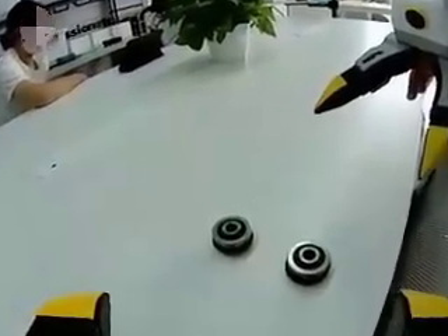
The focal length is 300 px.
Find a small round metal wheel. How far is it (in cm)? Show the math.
Location: (307, 265)
Edges: (286, 263), (331, 263)
Apparent size = 331 - 286 = 45 px
True size ≈ 4.2 cm
Distance = focal length * true size / apparent size = 300 * 4.2 / 45 = 28.0 cm
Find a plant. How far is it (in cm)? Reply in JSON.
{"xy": [207, 10], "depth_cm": 78.4}
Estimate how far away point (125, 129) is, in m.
0.58
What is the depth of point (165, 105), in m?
0.66
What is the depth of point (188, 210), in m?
0.36
